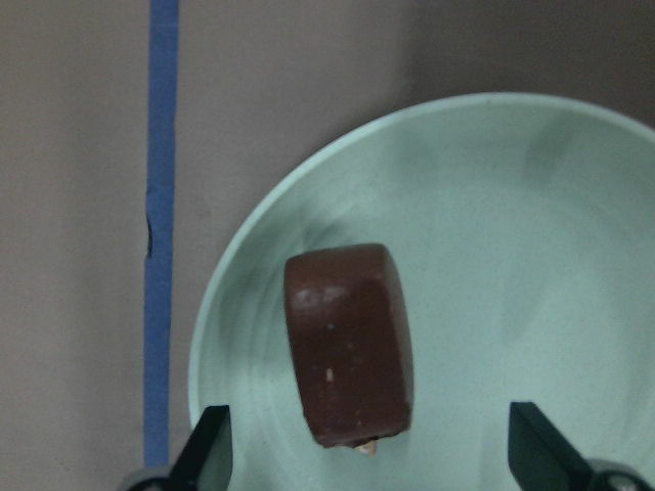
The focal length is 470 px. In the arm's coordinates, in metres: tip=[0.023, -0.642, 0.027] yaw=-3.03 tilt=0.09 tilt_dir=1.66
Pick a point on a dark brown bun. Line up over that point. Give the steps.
Dark brown bun: at (348, 357)
Spot straight below the gripper: (366, 417)
Offset right in the image ~ -0.007 m
Offset up in the image ~ 0.030 m
Image right, in the arm's axes = (cos(yaw), sin(yaw)) = (cos(-3.03), sin(-3.03)) = (-0.994, -0.111)
Image up, in the arm's axes = (-sin(yaw), cos(yaw)) = (0.111, -0.994)
Move = offset right * image right + offset up * image up = -0.007 * (-0.994, -0.111) + 0.030 * (0.111, -0.994) = (0.010, -0.029) m
Target = tip + move = (0.023, -0.642) + (0.010, -0.029) = (0.033, -0.671) m
Distance to move = sqrt(0.010**2 + (-0.029)**2) = 0.031 m
Already lined up (within 0.02 m)? 0.031 >= 0.02, so no
